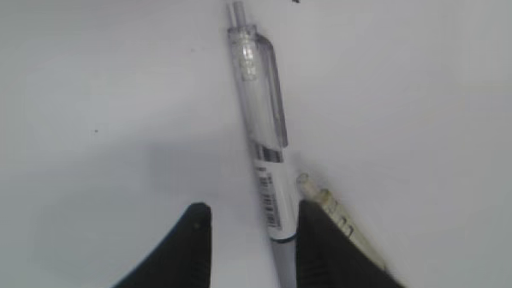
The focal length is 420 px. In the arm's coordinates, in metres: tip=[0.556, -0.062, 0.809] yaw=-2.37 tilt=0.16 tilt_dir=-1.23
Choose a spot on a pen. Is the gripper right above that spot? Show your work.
Pen: pixel (252, 51)
Spot straight below the gripper: (244, 174)
Error right in the image ≈ 0.001 m
Error up in the image ≈ 0.049 m
Image right, in the arm's axes = (cos(yaw), sin(yaw)) = (cos(-2.37), sin(-2.37)) = (-0.717, -0.697)
Image up, in the arm's axes = (-sin(yaw), cos(yaw)) = (0.697, -0.717)
Move = error right * image right + error up * image up = 0.001 * (-0.717, -0.697) + 0.049 * (0.697, -0.717) = (0.033, -0.036) m
New position = tip + move = (0.556, -0.062) + (0.033, -0.036) = (0.589, -0.098) m
Length of the move = sqrt(0.033^2 + (-0.036)^2) = 0.049 m
Lined up (within 0.02 m)? 0.049 >= 0.02, so no
